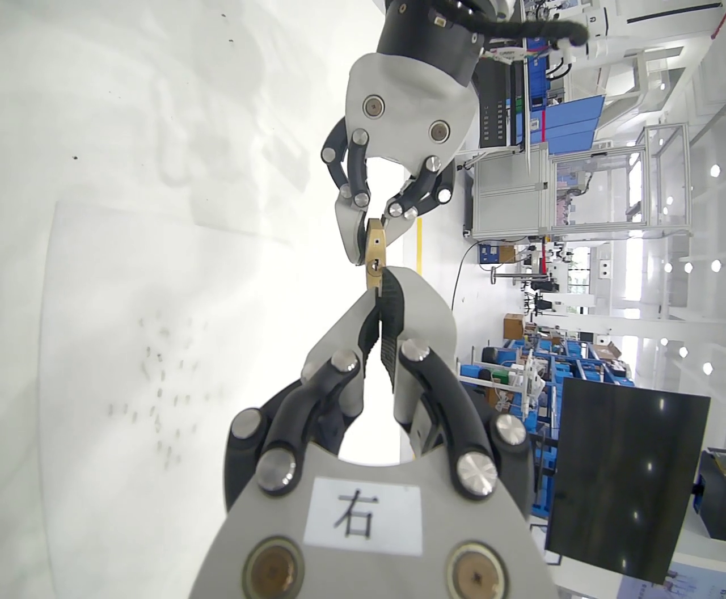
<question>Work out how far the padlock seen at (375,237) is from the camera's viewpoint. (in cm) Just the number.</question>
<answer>18.5</answer>
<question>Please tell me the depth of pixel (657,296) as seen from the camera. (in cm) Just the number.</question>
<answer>493.1</answer>
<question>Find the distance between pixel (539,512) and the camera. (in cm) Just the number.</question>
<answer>231.0</answer>
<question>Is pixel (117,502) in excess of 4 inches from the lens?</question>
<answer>yes</answer>
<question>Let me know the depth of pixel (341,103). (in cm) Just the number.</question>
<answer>38.1</answer>
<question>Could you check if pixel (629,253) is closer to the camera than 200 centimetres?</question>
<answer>no</answer>
